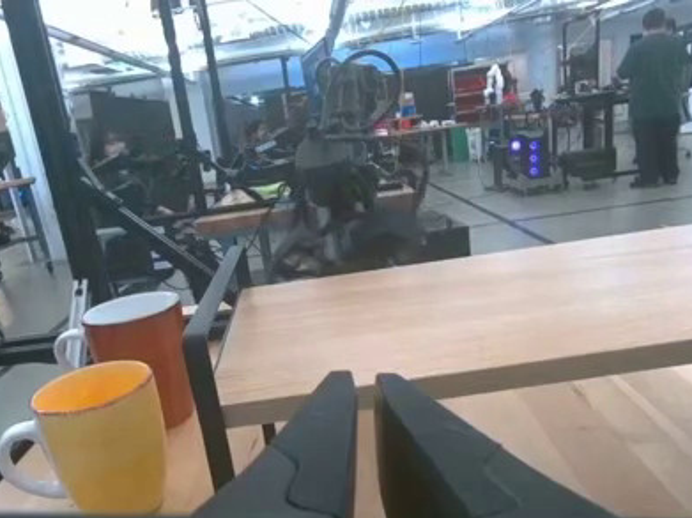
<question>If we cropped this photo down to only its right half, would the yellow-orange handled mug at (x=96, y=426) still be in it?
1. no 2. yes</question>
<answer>1</answer>
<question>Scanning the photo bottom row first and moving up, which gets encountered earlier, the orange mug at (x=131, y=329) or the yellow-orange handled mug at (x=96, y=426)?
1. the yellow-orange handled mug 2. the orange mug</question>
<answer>1</answer>
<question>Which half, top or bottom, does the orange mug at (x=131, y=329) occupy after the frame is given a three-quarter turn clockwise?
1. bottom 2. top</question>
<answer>1</answer>
